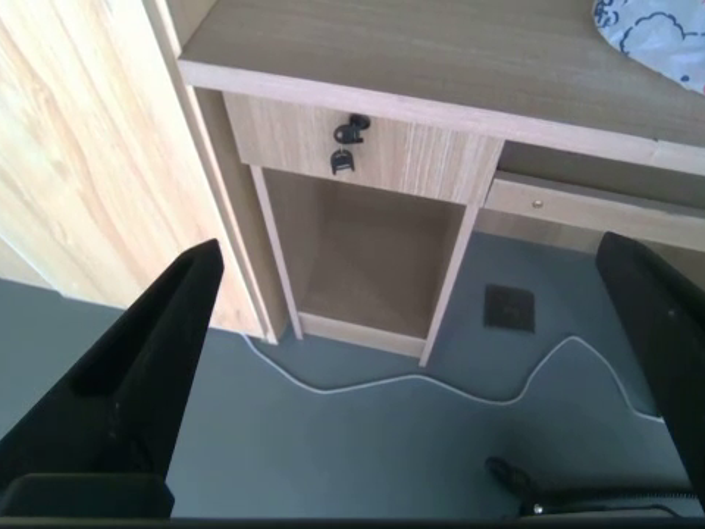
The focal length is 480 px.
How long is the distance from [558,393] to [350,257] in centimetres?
54.6

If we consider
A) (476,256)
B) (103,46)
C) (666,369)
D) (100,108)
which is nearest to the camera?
(666,369)

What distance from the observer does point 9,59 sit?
523mm

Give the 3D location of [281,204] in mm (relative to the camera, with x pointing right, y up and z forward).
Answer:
(-107, 89, 743)

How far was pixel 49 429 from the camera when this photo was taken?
0.246ft

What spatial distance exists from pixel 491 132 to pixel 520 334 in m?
0.763

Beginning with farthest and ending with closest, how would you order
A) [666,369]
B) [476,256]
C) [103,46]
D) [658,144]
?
[476,256] → [103,46] → [658,144] → [666,369]

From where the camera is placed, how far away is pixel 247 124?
0.549 m

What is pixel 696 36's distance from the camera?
0.446 m

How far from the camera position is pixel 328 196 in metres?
1.028

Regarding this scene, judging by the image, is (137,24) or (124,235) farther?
(124,235)

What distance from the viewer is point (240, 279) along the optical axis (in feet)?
2.697

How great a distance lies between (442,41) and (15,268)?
97.9 centimetres

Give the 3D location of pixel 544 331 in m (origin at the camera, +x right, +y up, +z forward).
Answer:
(0.450, -0.158, 1.118)

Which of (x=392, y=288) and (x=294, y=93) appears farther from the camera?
(x=392, y=288)

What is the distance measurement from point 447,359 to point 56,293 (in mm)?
958

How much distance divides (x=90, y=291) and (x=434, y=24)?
2.846 feet

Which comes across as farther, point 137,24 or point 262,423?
point 262,423

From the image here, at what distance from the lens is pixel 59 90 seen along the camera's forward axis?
544 mm

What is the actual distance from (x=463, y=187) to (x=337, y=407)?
25.58 inches

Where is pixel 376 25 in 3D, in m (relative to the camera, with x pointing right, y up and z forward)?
(0.026, 0.250, 0.512)

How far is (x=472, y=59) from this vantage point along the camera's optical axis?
0.483m

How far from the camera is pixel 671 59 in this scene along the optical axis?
0.459 m
